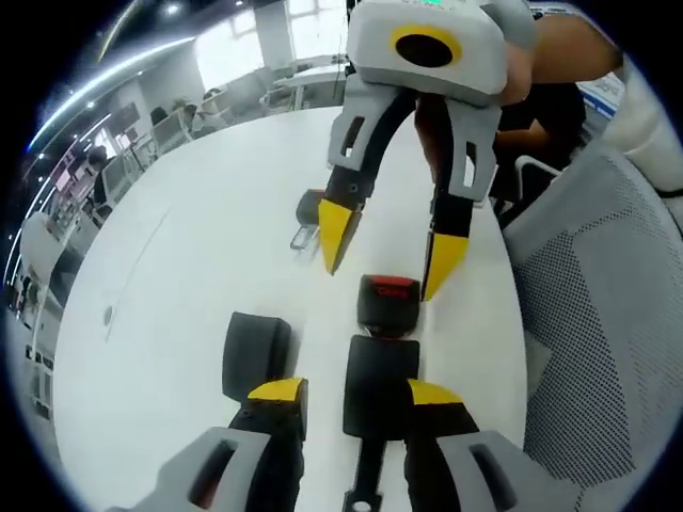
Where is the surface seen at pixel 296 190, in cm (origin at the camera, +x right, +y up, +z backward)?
(-7.7, 11.5, -29.5)

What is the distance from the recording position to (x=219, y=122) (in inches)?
77.56

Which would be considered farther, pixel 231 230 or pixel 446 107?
pixel 231 230

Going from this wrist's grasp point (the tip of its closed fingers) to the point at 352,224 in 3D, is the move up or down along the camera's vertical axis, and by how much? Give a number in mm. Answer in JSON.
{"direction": "up", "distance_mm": 89}

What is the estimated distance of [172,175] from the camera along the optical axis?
0.432 m

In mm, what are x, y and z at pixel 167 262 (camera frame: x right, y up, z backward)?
(-270, 14, -251)

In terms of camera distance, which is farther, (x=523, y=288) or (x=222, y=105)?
(x=222, y=105)

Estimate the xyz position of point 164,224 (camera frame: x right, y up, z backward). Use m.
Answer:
(-0.343, 0.089, -0.306)

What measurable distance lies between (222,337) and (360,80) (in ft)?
0.780

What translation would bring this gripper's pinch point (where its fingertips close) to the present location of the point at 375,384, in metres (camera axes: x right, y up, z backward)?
(0.012, -0.014, -0.017)

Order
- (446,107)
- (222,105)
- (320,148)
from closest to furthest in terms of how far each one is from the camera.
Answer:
(446,107) < (320,148) < (222,105)

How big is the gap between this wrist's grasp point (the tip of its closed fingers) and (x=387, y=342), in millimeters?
37

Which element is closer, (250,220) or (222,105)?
(250,220)

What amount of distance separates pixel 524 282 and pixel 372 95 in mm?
237

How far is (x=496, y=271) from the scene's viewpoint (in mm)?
201

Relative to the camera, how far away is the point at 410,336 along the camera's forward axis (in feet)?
0.581

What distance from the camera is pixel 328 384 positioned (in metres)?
0.162

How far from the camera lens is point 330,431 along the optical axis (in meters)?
0.141

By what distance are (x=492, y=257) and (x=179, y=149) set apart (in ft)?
3.240

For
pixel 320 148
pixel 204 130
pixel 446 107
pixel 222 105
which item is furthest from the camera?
pixel 222 105

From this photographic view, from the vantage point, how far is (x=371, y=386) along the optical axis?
13.2 centimetres

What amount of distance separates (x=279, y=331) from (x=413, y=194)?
0.226 m

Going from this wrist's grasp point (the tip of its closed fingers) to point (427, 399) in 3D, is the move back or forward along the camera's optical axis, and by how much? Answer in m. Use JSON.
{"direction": "back", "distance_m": 0.038}

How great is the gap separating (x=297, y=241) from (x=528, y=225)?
0.874 ft

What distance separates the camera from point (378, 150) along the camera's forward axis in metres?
0.126

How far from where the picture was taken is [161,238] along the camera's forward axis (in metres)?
0.285

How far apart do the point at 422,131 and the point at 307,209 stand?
14.9cm
